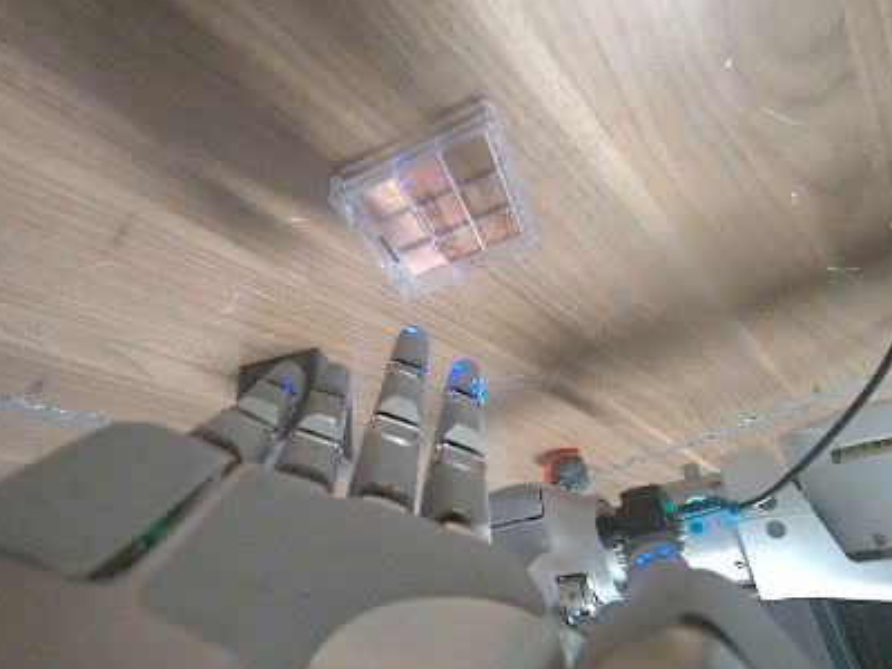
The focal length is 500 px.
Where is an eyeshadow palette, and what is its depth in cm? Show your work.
Pixel: (429, 192)
Opposite edges: (369, 244), (510, 168)
Apparent span = √((510 - 369)² + (244 - 168)²) = 160 px
Physical span ≈ 6.8 cm
Distance from the camera = focal length · physical span / apparent span = 500 · 6.8 / 160 = 21.2 cm
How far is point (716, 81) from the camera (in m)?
0.19
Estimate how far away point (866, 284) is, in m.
0.30
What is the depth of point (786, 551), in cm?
24.8
